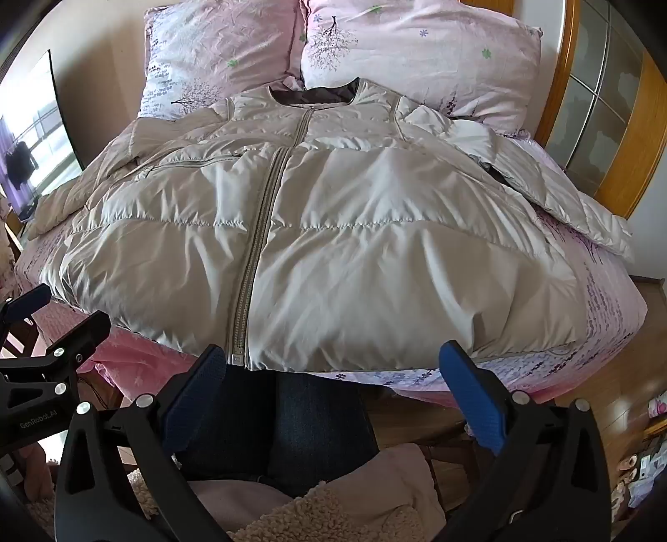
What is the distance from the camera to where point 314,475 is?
9.59 inches

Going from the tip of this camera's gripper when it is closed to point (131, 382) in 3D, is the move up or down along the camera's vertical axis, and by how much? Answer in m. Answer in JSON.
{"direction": "down", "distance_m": 0.214}

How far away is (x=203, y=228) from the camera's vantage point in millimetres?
167

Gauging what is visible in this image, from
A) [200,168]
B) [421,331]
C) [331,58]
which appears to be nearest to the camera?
[421,331]

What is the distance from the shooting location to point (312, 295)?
0.432ft

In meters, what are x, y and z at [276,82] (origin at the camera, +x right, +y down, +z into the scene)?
(-0.127, -0.419, 0.450)

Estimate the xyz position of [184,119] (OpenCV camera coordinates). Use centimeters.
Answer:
(-29.1, -29.5, 37.5)

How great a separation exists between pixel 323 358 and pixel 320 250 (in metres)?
0.07

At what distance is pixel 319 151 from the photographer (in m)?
0.21

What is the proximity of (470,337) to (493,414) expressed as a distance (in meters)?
0.06

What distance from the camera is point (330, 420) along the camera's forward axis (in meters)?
0.30

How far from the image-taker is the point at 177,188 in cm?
18.6

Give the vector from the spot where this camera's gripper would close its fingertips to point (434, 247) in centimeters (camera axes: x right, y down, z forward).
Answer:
(5.7, -5.0, 1.0)

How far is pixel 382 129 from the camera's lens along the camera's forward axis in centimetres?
31.2

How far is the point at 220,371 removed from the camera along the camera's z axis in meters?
0.10

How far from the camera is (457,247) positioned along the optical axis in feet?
0.47

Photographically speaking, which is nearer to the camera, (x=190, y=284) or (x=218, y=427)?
(x=190, y=284)

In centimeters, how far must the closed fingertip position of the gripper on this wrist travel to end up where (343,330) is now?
1.2

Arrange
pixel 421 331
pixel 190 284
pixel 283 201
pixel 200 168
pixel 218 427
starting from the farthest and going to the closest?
pixel 218 427, pixel 200 168, pixel 283 201, pixel 190 284, pixel 421 331

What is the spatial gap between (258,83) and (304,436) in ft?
2.15

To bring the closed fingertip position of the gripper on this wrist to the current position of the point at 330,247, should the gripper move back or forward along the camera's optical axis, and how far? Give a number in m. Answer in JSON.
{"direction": "forward", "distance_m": 0.026}

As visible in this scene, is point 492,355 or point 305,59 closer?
point 492,355

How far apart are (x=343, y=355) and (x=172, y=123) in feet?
1.70

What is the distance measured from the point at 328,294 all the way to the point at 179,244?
0.11 metres

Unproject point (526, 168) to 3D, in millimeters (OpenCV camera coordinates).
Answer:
(271, -143, 263)

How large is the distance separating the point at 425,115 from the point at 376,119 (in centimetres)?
9.4

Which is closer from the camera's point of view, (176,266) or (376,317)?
(376,317)
